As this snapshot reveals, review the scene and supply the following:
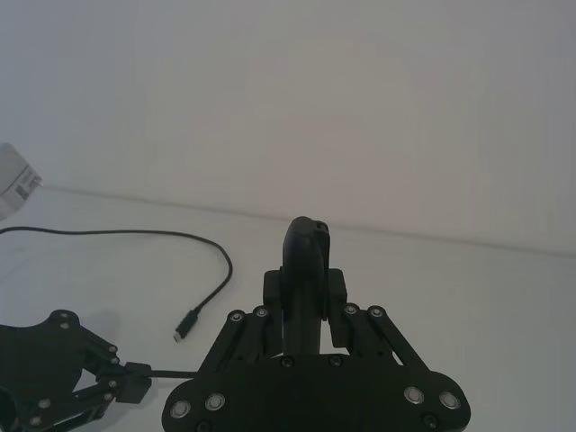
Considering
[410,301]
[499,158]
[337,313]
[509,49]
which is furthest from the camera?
[499,158]

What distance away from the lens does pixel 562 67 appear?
1.343 feet

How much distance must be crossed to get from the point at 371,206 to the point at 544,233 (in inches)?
9.47

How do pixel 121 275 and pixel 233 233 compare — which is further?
pixel 233 233

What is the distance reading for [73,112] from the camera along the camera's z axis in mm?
620

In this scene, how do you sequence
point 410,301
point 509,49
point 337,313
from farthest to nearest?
point 509,49, point 410,301, point 337,313

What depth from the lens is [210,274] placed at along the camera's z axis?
1.298ft

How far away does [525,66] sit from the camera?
1.374 feet

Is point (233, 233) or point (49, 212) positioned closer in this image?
point (233, 233)

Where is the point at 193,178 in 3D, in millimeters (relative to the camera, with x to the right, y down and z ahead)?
(-167, -65, 611)

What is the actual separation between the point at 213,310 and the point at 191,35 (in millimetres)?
394

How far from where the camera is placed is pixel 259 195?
0.588m

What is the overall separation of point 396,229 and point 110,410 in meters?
0.431

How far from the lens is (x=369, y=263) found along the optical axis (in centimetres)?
41.6

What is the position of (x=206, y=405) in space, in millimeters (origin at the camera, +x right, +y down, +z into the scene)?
(-23, 53, 98)

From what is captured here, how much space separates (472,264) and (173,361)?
0.348 metres

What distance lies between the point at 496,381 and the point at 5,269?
21.04 inches

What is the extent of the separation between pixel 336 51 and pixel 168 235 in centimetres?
33.0

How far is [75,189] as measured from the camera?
27.54 inches

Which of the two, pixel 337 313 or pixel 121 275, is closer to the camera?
pixel 337 313

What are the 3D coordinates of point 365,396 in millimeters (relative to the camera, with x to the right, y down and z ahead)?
(22, 52, 100)

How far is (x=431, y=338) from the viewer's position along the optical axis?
12.80 inches

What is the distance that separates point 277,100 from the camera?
515mm
